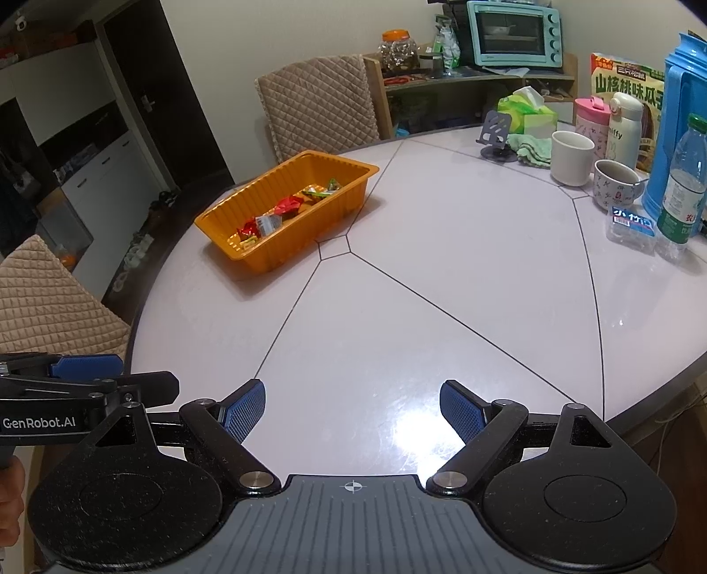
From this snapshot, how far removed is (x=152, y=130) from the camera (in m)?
2.44

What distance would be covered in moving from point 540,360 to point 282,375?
0.942ft

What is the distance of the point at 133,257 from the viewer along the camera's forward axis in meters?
2.12

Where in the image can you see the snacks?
(287,209)

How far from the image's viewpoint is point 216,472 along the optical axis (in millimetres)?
62

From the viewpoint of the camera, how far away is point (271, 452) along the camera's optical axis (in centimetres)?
30.6

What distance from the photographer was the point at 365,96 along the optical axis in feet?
3.68

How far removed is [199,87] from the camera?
115.0 centimetres

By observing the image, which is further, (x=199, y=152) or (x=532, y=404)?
(x=199, y=152)

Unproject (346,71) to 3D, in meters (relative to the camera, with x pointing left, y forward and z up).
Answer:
(0.029, 1.050, 0.907)

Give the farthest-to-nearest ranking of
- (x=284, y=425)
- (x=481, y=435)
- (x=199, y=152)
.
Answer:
(x=199, y=152) → (x=284, y=425) → (x=481, y=435)

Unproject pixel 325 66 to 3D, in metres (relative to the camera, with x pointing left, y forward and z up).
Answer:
(0.110, 1.033, 0.923)

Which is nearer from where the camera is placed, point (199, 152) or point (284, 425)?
point (284, 425)

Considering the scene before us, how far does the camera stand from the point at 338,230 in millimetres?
527

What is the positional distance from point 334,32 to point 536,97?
3.306ft

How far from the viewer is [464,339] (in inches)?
13.56

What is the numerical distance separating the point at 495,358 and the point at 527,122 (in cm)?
58.1

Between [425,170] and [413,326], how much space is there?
38.0 centimetres
